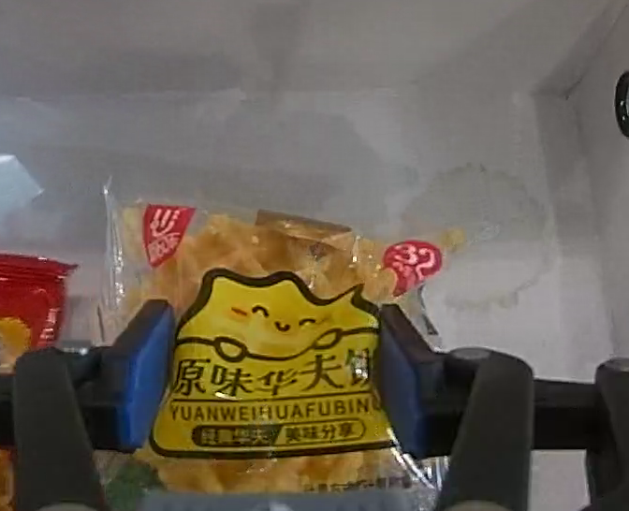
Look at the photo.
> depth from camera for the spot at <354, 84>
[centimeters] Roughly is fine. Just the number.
27
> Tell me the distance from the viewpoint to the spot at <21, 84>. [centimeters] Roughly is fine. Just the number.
26
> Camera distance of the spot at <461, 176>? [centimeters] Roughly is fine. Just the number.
27
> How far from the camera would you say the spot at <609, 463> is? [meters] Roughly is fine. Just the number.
0.07
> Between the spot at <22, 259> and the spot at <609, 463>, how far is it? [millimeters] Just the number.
211
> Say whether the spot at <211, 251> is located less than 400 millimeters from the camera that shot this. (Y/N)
Y
